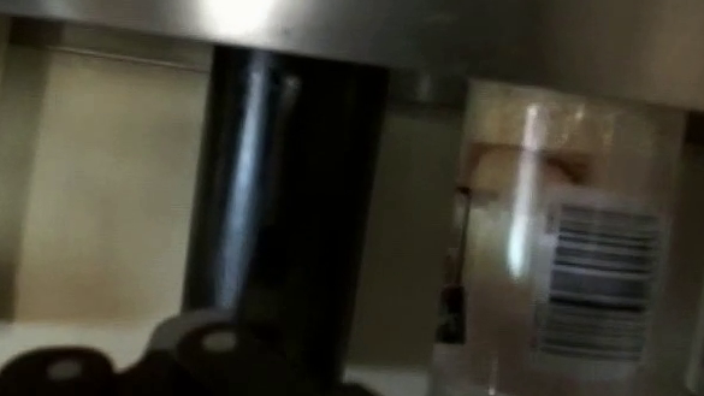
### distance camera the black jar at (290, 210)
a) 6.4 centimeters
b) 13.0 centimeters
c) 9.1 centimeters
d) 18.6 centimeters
d)

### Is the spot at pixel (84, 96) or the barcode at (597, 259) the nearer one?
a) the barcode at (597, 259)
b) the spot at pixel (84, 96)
a)

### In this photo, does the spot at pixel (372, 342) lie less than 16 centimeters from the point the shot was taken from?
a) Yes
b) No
b)

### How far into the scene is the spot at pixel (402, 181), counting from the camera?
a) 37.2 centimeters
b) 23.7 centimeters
b)

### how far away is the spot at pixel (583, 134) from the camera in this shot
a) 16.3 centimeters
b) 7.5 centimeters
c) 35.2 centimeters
a)

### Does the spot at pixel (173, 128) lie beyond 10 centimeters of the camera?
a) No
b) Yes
b)

